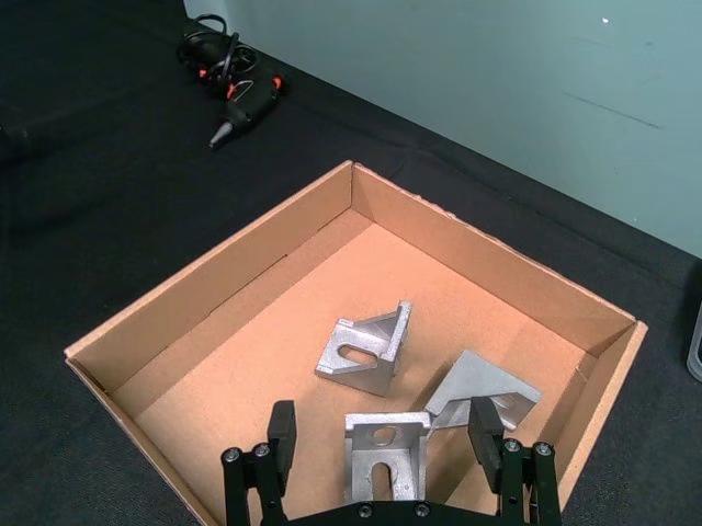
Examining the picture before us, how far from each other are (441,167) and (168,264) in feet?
0.738

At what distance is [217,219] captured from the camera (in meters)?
0.311

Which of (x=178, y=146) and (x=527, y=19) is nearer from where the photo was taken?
(x=178, y=146)

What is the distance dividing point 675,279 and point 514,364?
0.144 metres

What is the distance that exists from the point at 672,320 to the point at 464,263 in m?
0.136

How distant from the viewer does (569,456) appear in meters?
0.177

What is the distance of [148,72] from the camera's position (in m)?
0.443

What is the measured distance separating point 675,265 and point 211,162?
35.5 centimetres

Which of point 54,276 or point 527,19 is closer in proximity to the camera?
point 54,276

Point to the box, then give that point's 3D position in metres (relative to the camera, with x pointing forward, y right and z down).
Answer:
(222,288), at (0.254, -0.075, 0.015)

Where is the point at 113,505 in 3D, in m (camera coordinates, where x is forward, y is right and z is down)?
(0.191, -0.105, 0.108)

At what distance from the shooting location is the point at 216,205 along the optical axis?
12.65 inches

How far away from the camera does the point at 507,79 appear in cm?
59.6

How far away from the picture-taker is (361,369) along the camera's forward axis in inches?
8.33

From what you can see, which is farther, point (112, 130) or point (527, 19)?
point (527, 19)

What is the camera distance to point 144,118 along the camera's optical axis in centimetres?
39.0

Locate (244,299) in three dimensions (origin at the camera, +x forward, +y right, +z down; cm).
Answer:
(26.4, -6.5, 2.2)

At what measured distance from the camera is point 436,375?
0.776 ft
